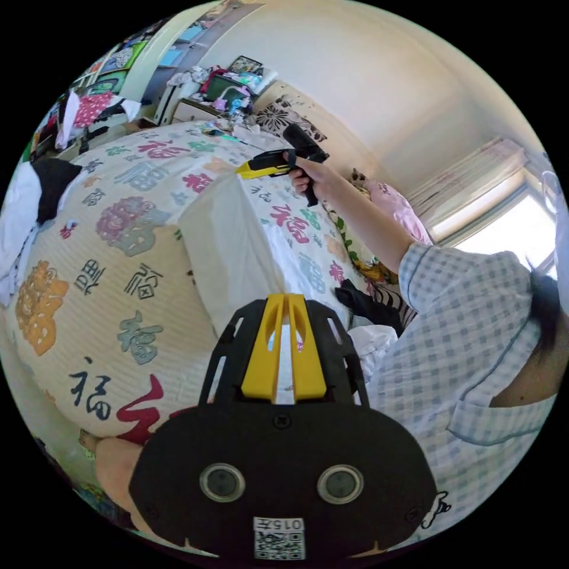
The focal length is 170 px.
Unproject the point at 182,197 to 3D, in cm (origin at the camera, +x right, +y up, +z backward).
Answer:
(-32.5, 28.4, -40.7)

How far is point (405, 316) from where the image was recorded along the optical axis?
0.670 metres

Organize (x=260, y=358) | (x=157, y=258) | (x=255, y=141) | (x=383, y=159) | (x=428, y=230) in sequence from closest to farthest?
(x=260, y=358) → (x=157, y=258) → (x=255, y=141) → (x=428, y=230) → (x=383, y=159)

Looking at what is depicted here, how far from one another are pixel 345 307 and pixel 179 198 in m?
0.749

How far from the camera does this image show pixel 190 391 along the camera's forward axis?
0.796 feet

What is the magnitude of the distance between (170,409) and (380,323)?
2.496ft

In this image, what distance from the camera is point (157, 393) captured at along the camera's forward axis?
205 mm

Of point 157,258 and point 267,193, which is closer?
point 157,258

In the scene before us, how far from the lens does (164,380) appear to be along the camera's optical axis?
222 mm

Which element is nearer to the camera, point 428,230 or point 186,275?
point 186,275

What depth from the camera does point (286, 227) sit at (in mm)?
657

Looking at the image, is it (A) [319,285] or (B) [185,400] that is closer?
(B) [185,400]

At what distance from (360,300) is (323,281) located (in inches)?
7.87

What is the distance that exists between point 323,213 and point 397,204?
58.2 cm

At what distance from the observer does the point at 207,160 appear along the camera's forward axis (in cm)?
54.2

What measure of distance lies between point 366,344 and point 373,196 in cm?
126.4

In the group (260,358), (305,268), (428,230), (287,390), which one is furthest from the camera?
(428,230)

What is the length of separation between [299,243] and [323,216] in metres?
0.484

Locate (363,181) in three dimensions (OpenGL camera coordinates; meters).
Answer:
(0.796, 1.138, -1.433)

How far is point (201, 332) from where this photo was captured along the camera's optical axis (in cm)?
30.7

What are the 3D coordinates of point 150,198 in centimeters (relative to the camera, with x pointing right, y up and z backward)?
(-39.2, 26.0, -33.3)

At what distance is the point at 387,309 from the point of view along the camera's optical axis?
685mm

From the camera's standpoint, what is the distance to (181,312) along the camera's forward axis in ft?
0.972
